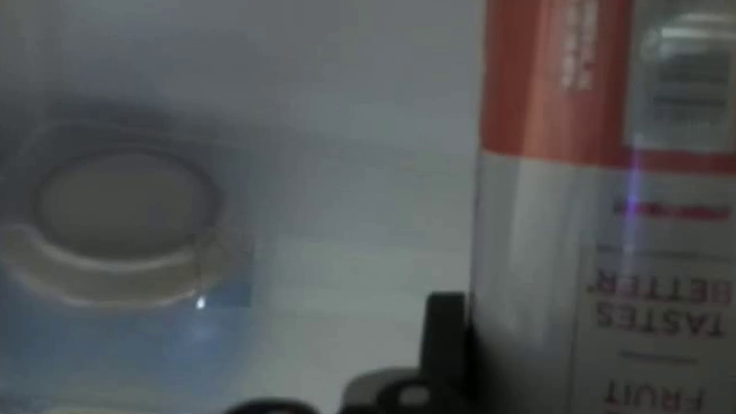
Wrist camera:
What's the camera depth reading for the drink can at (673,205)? Roughly 12.1 cm.
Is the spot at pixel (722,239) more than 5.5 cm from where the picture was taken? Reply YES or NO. YES.
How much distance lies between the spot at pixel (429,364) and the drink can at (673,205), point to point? roughly 4.5 cm
